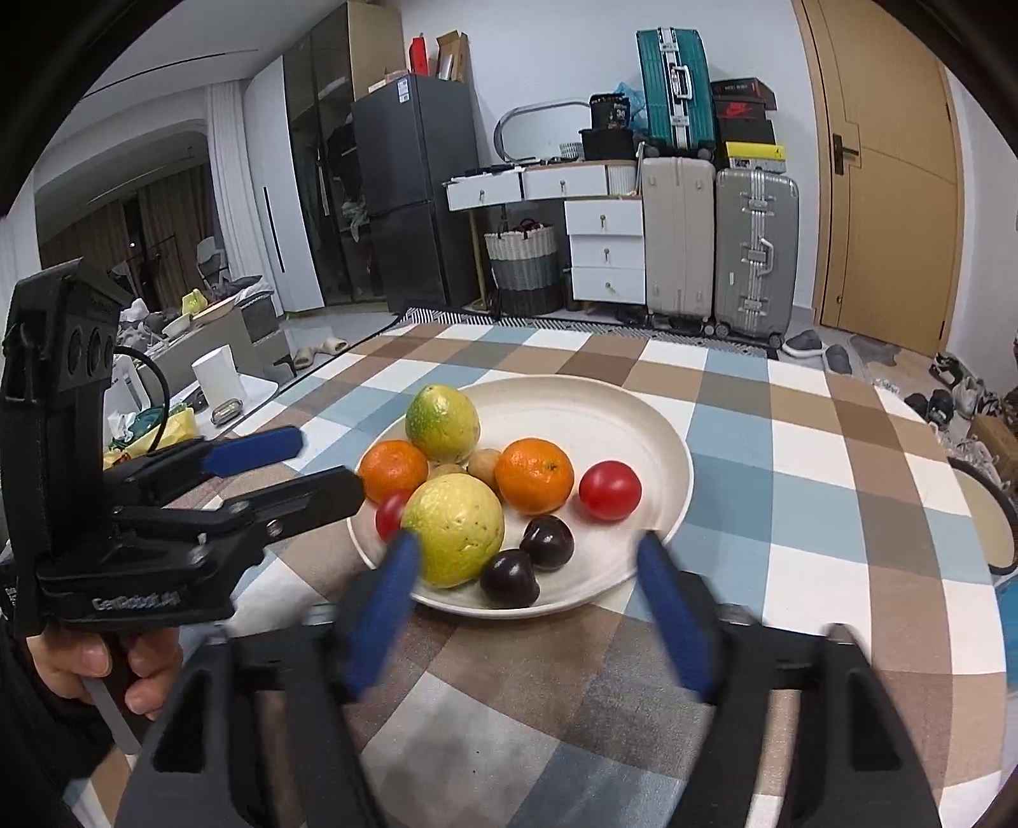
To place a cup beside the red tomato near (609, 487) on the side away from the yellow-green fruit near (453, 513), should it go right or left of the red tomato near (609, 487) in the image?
Right
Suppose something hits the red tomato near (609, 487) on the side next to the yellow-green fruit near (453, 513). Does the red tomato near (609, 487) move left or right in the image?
Right
